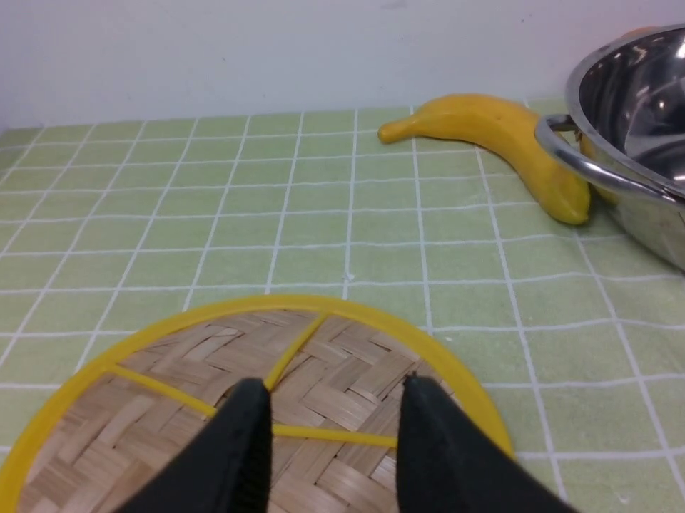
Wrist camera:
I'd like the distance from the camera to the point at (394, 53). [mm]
500 mm
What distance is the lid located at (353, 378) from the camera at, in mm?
289 mm
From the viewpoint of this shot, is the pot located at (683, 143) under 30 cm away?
no
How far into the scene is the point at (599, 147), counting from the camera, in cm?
31.8 cm
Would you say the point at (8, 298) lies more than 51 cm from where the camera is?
no
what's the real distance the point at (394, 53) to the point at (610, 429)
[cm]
33.3 cm
